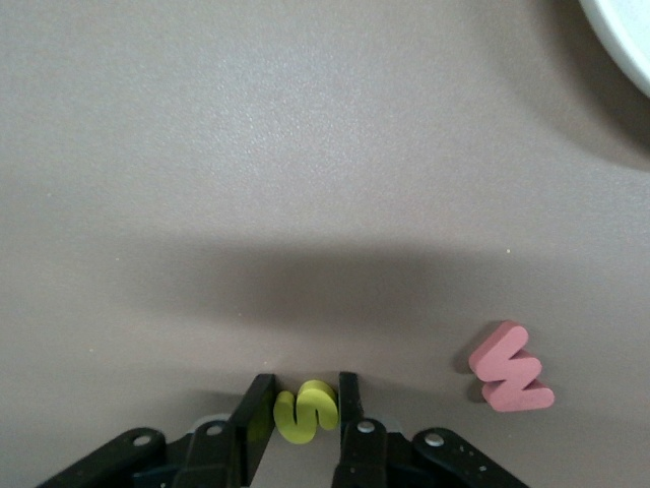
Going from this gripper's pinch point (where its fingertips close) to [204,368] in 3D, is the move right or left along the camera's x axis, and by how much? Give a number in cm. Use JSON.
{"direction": "left", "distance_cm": 3.8}

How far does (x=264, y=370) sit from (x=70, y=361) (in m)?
0.075

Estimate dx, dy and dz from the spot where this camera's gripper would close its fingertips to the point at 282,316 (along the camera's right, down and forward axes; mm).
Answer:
(-7, -36, -13)

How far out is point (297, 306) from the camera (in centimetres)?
15.1

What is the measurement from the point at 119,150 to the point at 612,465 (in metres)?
0.232

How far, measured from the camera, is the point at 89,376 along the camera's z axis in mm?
152

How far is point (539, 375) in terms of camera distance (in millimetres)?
157

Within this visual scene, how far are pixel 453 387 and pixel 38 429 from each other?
0.544ft

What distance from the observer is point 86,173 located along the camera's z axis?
14.2 cm

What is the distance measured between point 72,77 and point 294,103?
0.258ft

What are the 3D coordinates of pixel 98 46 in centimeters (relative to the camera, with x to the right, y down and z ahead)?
(-8.1, -7.1, 13.7)

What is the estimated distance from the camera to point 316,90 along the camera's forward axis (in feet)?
0.459

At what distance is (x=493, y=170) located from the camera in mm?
145

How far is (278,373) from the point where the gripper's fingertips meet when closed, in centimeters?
1.9

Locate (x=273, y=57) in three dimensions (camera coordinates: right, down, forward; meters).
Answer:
(-0.019, -0.067, 0.138)

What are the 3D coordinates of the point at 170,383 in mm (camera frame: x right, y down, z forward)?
(-62, 53, 154)

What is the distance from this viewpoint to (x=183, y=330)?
0.495 feet

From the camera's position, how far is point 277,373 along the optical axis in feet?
0.506

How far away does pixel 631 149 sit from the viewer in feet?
0.476

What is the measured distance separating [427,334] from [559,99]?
10.0 cm

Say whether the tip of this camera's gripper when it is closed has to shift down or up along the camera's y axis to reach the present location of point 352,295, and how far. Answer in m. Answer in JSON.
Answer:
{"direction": "up", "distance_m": 0.044}

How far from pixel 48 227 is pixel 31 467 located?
97 millimetres
